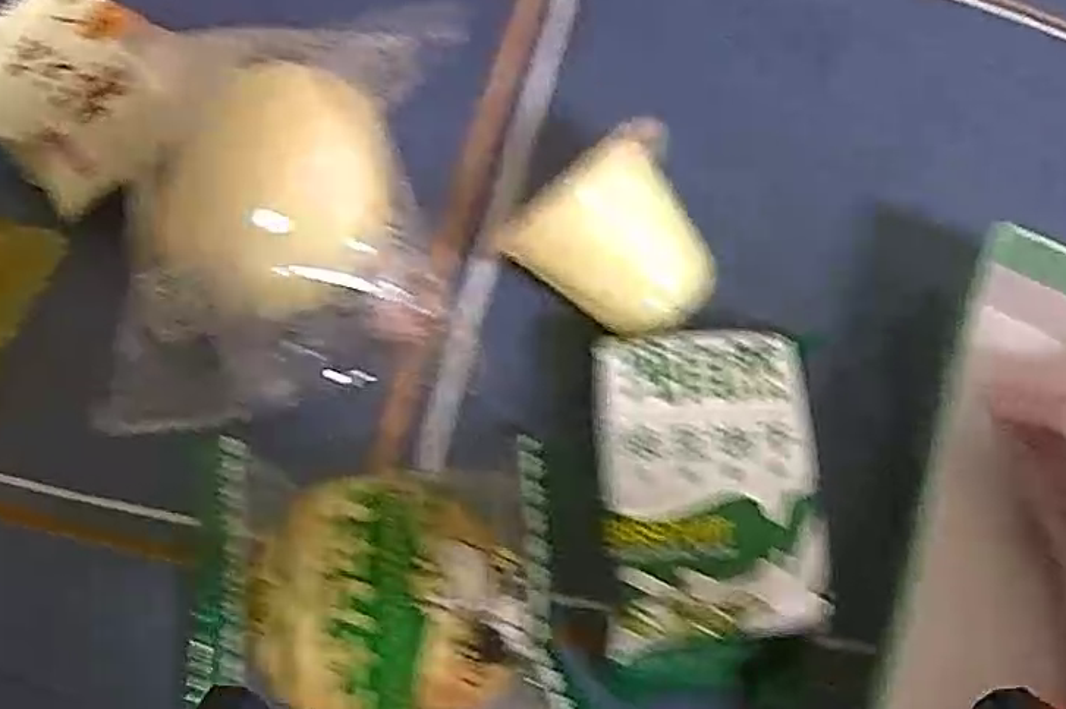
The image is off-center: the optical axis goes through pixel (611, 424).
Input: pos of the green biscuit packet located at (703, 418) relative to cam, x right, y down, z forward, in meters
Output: (0.017, -0.006, 0.174)
